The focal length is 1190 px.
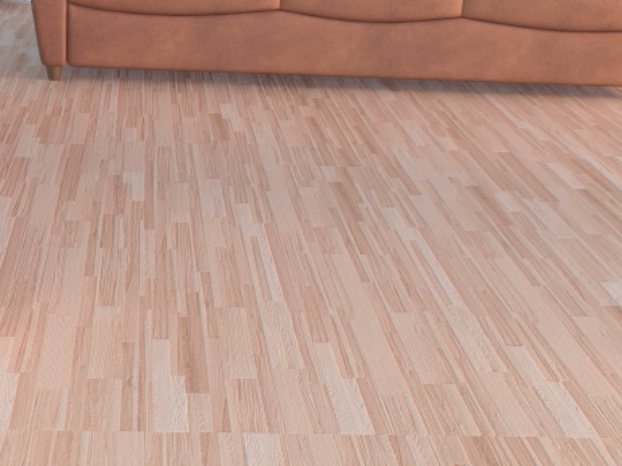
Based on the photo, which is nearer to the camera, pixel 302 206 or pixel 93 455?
pixel 93 455

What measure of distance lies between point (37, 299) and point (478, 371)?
0.76m

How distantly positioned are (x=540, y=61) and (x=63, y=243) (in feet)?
6.41

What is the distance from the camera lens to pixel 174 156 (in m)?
2.94

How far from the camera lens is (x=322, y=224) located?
2.55 metres

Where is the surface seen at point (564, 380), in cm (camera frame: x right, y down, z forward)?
(40, 23, 194)

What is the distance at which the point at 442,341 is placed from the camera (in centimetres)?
204

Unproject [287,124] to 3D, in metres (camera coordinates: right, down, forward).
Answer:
(-0.07, -0.30, 3.31)

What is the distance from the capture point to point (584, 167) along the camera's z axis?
312cm

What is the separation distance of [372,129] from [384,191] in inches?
21.8

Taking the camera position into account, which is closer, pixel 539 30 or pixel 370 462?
pixel 370 462

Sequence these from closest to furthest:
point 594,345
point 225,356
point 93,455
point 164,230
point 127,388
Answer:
point 93,455 < point 127,388 < point 225,356 < point 594,345 < point 164,230

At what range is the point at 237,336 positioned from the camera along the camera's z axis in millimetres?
1995

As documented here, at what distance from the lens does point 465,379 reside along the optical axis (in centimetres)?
191

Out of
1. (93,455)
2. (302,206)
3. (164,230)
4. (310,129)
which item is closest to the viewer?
(93,455)

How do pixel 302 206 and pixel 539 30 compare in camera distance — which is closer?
pixel 302 206

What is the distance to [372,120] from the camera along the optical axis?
3.42 metres

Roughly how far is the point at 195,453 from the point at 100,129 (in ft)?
5.42

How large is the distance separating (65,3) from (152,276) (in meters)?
1.58

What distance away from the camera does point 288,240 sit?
2.44 m

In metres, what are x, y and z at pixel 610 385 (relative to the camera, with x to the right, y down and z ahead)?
(0.47, 0.24, 1.93)

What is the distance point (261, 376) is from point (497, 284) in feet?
2.06

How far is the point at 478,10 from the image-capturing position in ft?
12.1
